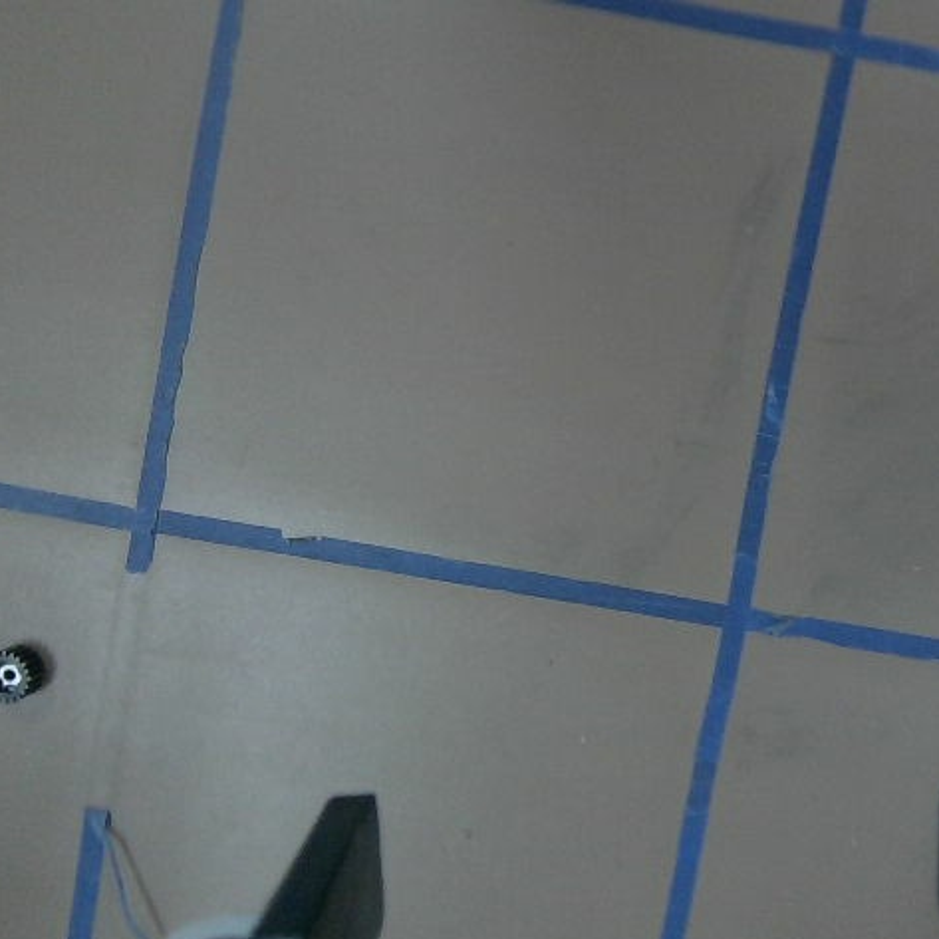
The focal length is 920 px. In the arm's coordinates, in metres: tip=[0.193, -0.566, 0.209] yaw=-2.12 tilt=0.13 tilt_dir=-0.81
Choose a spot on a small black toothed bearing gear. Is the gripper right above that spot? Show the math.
Small black toothed bearing gear: at (14, 670)
Where the gripper would land: (599, 624)
Offset right in the image ≈ -0.238 m
Offset up in the image ≈ -0.011 m
Image right, in the arm's axes = (cos(yaw), sin(yaw)) = (cos(-2.12), sin(-2.12)) = (-0.522, -0.853)
Image up, in the arm's axes = (-sin(yaw), cos(yaw)) = (0.853, -0.522)
Move = offset right × image right + offset up × image up = -0.238 × (-0.522, -0.853) + (-0.011) × (0.853, -0.522) = (0.115, 0.209) m
Goal = tip + move = (0.193, -0.566) + (0.115, 0.209) = (0.308, -0.357) m
Length of the move = √(0.115² + 0.209²) = 0.239 m
Lined up (within 0.02 m)? 0.239 ≥ 0.02, so no
